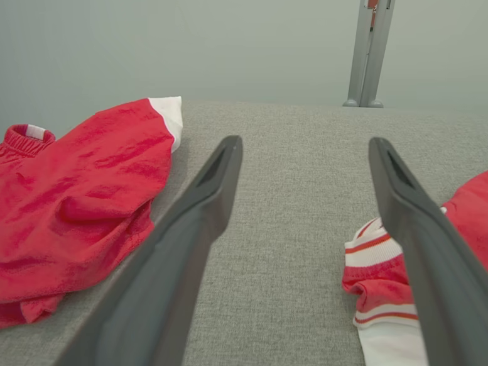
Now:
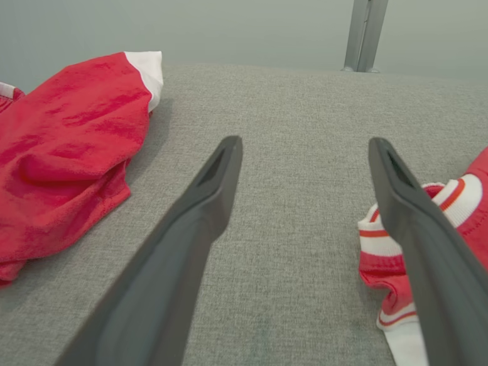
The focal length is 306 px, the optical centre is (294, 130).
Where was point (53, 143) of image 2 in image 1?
[88, 185]
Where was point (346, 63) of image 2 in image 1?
[349, 96]
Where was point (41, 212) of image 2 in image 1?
[79, 248]
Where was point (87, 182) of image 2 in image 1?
[118, 220]
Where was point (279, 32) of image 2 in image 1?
[285, 68]
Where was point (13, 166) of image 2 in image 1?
[56, 207]
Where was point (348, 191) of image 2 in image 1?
[354, 225]
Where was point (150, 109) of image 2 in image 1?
[172, 151]
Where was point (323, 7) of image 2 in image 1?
[326, 45]
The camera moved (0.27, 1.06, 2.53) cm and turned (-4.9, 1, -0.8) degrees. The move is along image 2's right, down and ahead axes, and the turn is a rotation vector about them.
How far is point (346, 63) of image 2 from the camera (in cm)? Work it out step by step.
In image 1: (349, 96)
Lens distortion: small
Without the rotation = (349, 96) rotated by (4.9, -1, 0.8) degrees = (345, 70)
Parallax in y = 70 - 63 = 7 px, too small to triangulate
Estimated depth ≈ 74.3 cm
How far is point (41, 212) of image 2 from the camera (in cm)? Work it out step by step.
In image 1: (79, 248)
Lens distortion: too large to triangulate
Estimated depth ≈ 17.2 cm
